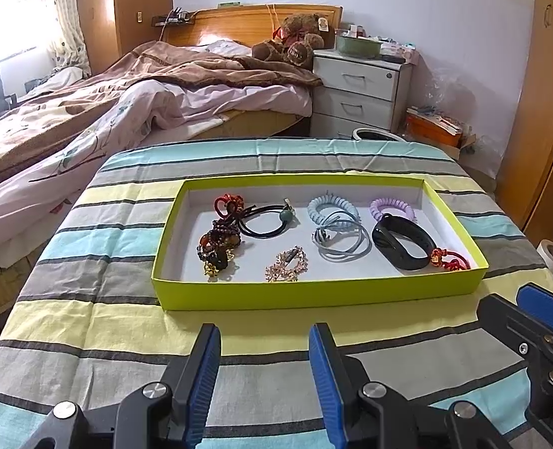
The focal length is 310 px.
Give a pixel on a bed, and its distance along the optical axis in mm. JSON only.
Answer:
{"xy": [90, 115], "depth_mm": 832}

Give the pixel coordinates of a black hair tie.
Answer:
(267, 219)

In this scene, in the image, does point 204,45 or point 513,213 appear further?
point 204,45

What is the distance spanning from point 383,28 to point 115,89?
1442 mm

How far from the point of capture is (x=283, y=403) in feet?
0.55

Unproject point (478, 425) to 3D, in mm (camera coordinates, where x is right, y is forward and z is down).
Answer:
(53, 54, 50)

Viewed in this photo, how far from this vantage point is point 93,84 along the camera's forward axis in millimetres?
1576

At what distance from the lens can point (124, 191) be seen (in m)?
0.36

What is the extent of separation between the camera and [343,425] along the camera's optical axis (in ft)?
0.21

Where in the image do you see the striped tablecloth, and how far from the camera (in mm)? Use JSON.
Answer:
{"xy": [271, 378], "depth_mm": 183}

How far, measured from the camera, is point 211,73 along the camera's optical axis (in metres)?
1.07

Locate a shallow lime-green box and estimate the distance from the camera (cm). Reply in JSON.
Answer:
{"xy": [311, 290], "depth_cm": 21.3}

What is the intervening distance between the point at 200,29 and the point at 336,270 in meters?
2.30

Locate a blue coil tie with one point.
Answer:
(328, 209)

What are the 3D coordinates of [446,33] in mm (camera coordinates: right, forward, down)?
(894, 1216, -1029)

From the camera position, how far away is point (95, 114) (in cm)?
85.0

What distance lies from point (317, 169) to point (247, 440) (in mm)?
341

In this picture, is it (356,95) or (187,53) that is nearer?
(356,95)

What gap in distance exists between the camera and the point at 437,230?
0.31 m

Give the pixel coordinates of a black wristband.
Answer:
(401, 242)

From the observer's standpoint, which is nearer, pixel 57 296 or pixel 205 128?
pixel 57 296

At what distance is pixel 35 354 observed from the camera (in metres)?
0.17

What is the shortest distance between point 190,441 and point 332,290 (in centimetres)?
16.5
